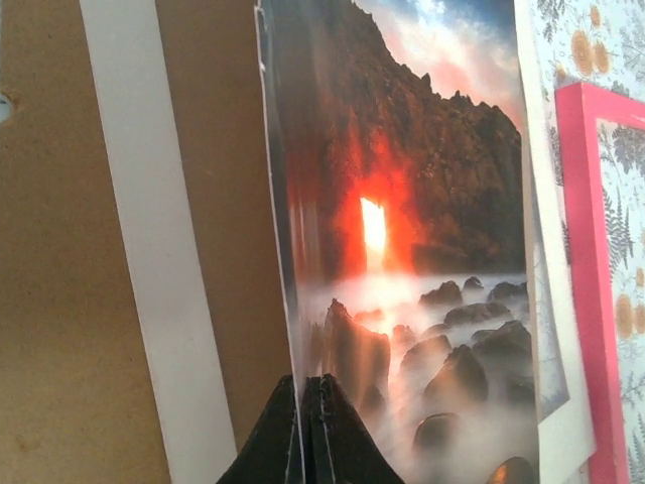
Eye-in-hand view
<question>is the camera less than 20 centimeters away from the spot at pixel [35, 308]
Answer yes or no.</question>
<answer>Yes</answer>
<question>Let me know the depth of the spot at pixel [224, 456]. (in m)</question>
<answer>0.162 meters</answer>
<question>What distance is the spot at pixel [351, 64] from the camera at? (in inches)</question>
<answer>8.4 inches</answer>
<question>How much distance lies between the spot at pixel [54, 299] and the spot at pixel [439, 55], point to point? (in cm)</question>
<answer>23.7 centimeters</answer>
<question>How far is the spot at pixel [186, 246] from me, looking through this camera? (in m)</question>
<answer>0.158 meters</answer>
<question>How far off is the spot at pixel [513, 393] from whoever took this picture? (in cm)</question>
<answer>28.2 centimeters</answer>
